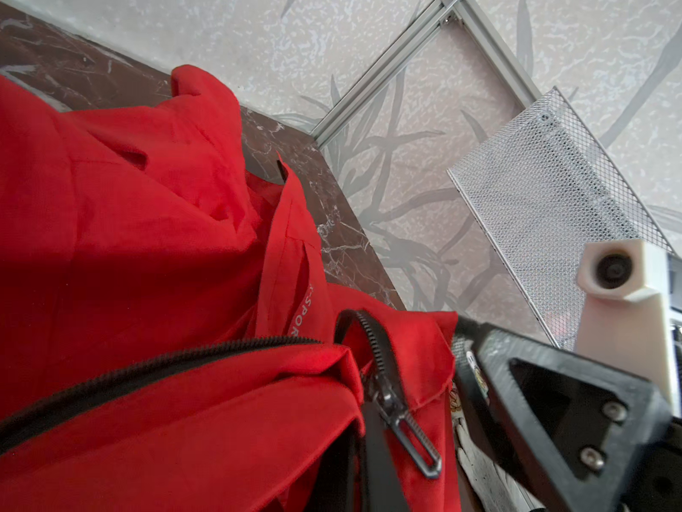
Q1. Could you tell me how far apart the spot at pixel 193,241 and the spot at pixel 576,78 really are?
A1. 627 mm

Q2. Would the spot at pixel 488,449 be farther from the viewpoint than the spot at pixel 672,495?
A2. Yes

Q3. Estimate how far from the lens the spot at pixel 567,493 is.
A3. 104 mm

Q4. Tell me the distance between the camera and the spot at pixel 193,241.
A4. 190 mm

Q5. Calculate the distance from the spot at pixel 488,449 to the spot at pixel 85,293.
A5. 228 mm

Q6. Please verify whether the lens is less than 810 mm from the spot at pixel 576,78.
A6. Yes

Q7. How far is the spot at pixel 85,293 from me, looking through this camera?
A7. 163 mm

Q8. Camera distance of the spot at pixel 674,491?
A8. 106 mm

